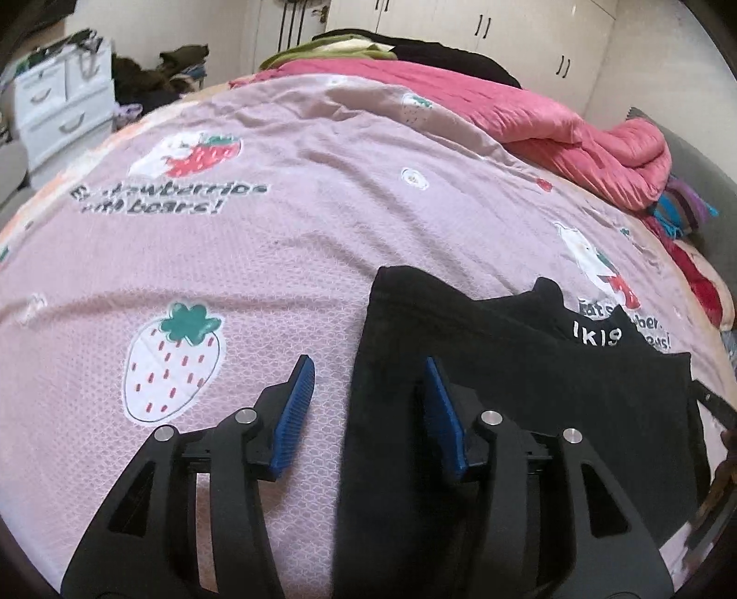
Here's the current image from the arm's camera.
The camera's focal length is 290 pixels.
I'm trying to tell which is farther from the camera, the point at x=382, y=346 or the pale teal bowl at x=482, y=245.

Not in the image.

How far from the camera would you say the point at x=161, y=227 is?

18.0 cm.

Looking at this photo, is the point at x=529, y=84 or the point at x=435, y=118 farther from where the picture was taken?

The point at x=529, y=84.

